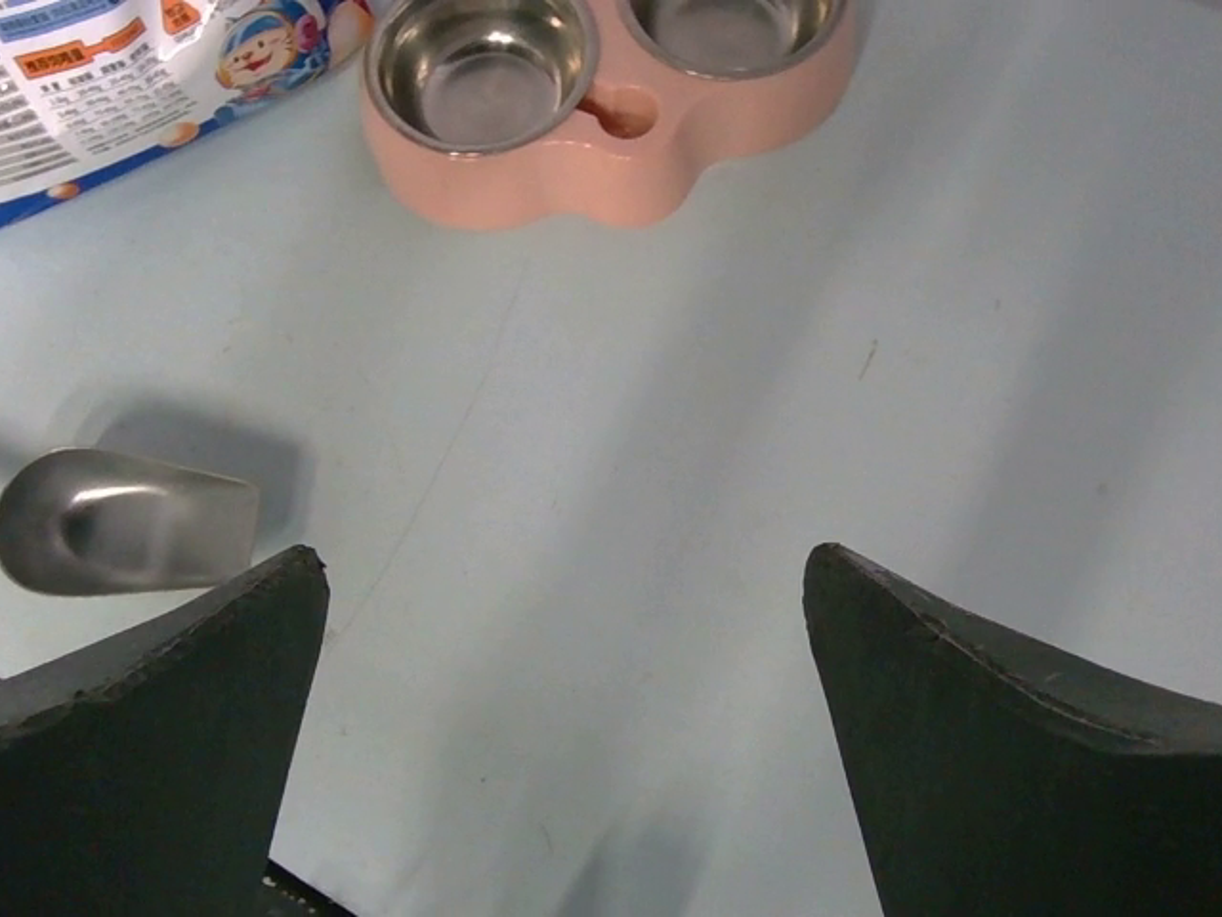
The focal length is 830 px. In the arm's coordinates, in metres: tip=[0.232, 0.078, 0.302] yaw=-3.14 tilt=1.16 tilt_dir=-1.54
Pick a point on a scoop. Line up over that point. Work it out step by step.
Scoop: at (109, 524)
Spot straight below the gripper: (602, 644)
Gap right in the image ≈ -0.274 m
Gap up in the image ≈ 0.065 m
Image right, in the arm's axes = (cos(yaw), sin(yaw)) = (cos(-3.14), sin(-3.14)) = (-1.000, -0.002)
Image up, in the arm's axes = (-sin(yaw), cos(yaw)) = (0.002, -1.000)
Move = gap right × image right + gap up × image up = -0.274 × (-1.000, -0.002) + 0.065 × (0.002, -1.000) = (0.274, -0.064) m
New position = tip + move = (0.232, 0.078) + (0.274, -0.064) = (0.506, 0.014) m
Distance to move = √(0.274² + (-0.064)²) = 0.281 m
Lined up to begin with (within 0.02 m)? 0.281 ≥ 0.02, so no
